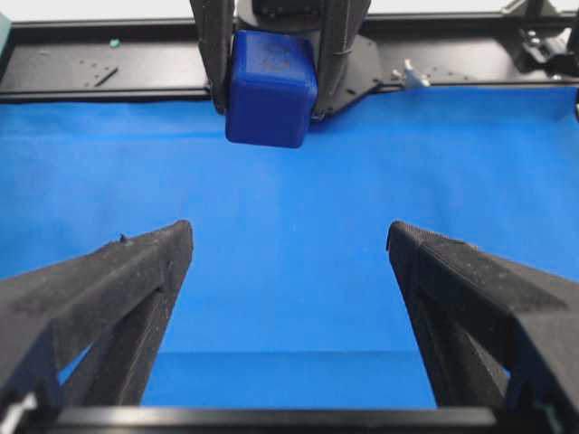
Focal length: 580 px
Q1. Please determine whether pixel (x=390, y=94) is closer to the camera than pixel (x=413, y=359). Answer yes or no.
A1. No.

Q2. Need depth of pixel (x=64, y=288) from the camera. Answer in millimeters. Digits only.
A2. 105

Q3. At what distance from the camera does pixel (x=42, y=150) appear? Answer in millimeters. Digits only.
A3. 601

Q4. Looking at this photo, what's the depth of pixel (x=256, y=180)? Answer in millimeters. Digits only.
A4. 563

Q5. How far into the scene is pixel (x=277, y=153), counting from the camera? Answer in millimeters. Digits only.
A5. 588

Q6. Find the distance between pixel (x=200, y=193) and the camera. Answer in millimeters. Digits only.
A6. 553

